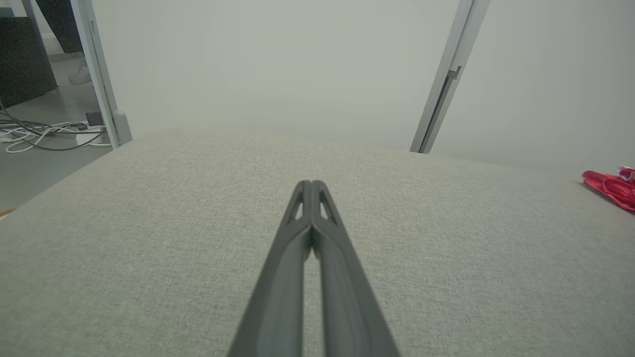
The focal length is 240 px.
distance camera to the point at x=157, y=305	18 centimetres
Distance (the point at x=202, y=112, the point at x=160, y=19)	27 centimetres
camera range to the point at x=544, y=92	64 centimetres
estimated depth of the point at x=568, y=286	22 centimetres
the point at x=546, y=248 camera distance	26 centimetres
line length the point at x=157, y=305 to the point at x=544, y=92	94 centimetres
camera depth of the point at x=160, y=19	66 centimetres
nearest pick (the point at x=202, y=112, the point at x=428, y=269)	The point at x=428, y=269
